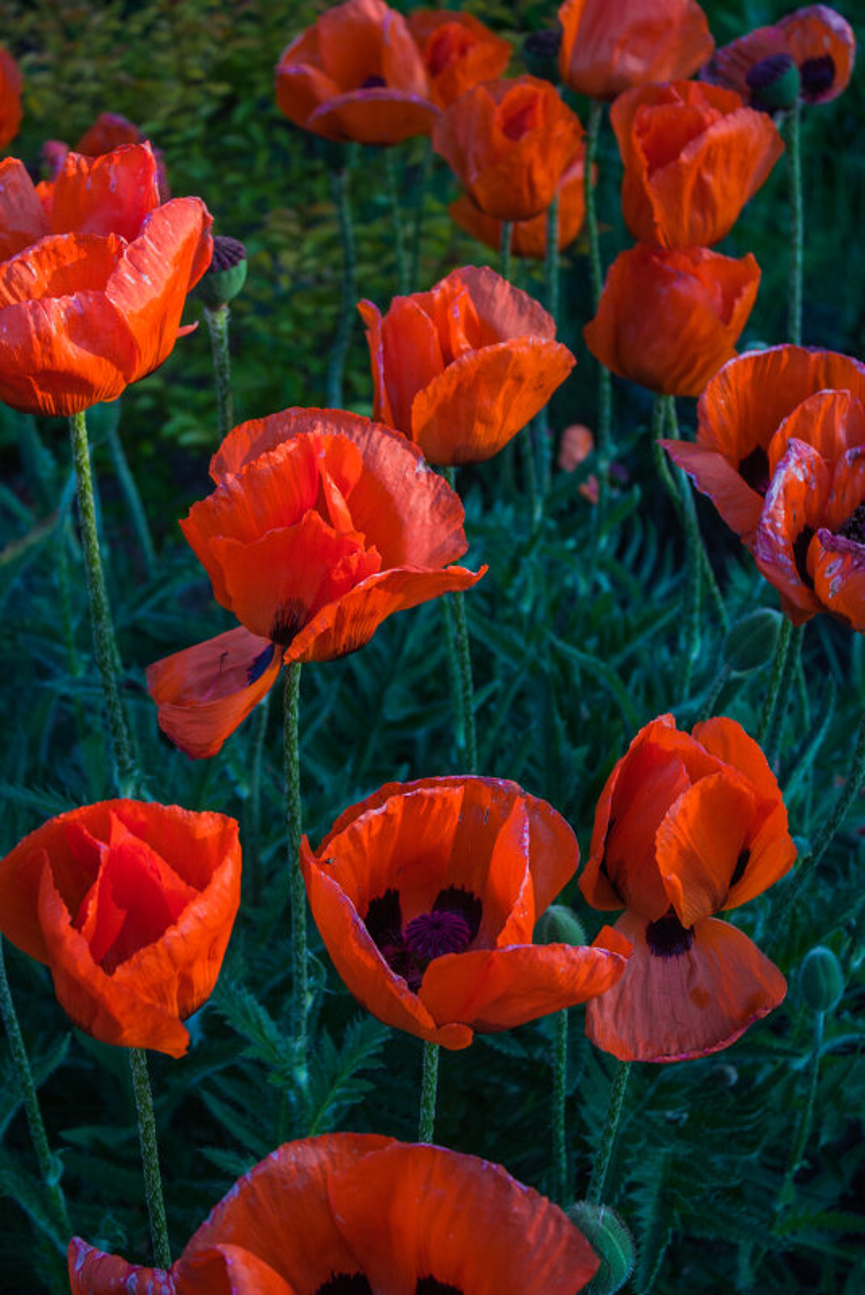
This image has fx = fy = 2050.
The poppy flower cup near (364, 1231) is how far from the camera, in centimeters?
56.2
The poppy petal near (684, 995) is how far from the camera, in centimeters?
67.5
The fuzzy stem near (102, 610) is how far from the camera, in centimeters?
77.1
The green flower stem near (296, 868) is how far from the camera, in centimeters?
70.3
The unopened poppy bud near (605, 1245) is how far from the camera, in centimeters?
63.3
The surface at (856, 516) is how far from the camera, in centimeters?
72.8
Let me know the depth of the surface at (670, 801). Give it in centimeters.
64.1
